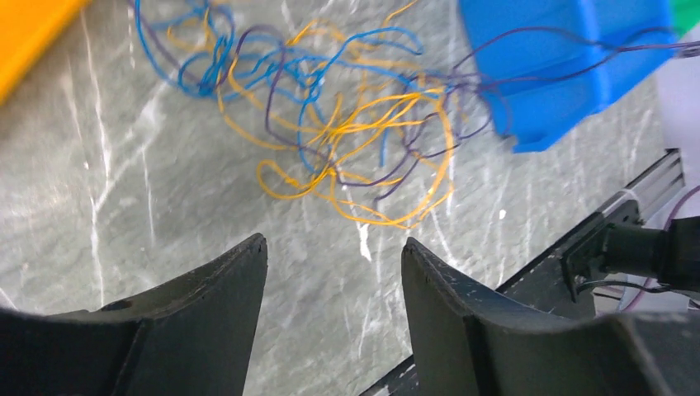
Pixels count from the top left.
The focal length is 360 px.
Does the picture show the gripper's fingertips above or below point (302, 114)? below
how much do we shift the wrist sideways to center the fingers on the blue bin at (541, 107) 7 in right
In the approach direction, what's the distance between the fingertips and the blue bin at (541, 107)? 7 in
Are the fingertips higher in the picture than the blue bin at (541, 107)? no
